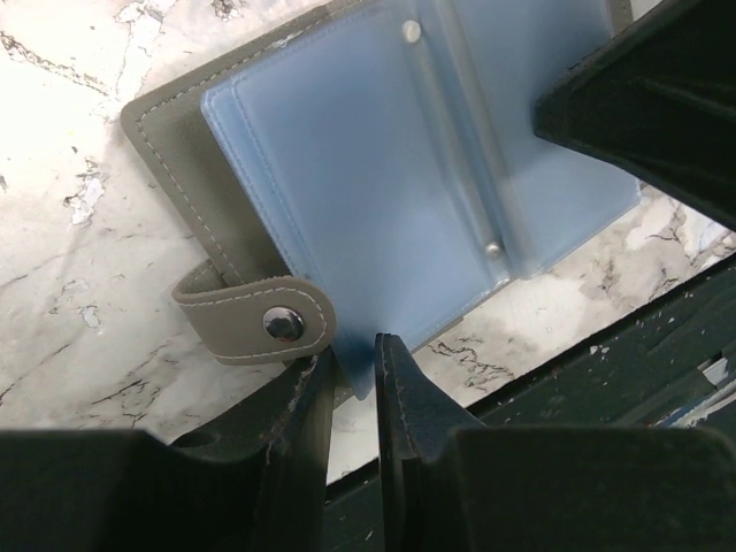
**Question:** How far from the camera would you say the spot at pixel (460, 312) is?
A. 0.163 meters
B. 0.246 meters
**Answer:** A

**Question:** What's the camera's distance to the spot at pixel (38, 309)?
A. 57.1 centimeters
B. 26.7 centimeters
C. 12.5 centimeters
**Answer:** C

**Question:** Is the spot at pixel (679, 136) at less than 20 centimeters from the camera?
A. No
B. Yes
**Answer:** B

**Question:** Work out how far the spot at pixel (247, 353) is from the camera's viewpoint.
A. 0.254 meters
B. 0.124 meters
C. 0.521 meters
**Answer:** B

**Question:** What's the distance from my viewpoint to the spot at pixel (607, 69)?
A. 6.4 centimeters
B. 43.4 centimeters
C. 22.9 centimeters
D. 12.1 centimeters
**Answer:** D

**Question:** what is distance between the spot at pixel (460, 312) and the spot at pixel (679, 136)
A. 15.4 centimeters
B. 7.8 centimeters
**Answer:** B

